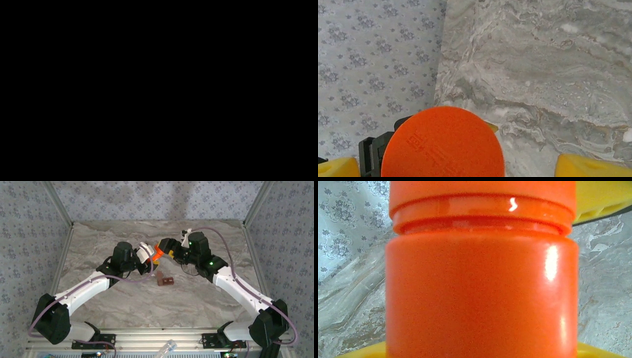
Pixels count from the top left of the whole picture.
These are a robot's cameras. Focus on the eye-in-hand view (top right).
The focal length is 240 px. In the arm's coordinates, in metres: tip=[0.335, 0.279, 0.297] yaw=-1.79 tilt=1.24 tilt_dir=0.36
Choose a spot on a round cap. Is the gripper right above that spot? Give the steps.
Round cap: pixel (443, 166)
Going straight down, the gripper lands at: (457, 167)
Offset right in the picture ≈ 0.002 m
Offset up in the picture ≈ -0.001 m
Picture right, in the arm's axes = (cos(yaw), sin(yaw)) = (cos(-1.79), sin(-1.79)) = (-0.217, -0.976)
Picture up, in the arm's axes = (-sin(yaw), cos(yaw)) = (0.976, -0.217)
Move = offset right · picture right + offset up · picture up = 0.002 · (-0.217, -0.976) + (-0.001) · (0.976, -0.217) = (-0.001, -0.002) m
Target = tip + move = (0.335, 0.279) + (-0.001, -0.002) = (0.334, 0.277) m
Length of the move = √((-0.001)² + (-0.002)²) = 0.002 m
Lined up (within 0.02 m)? 0.002 < 0.02, so yes
